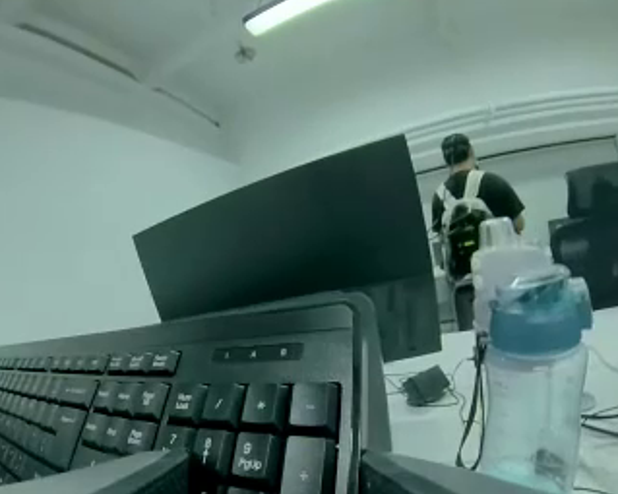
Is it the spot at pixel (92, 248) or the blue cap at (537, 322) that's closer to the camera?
The blue cap at (537, 322).
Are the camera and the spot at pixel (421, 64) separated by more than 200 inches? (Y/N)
N.
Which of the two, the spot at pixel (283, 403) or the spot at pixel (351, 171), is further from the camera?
The spot at pixel (351, 171).
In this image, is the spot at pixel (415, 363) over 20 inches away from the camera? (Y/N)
Y.
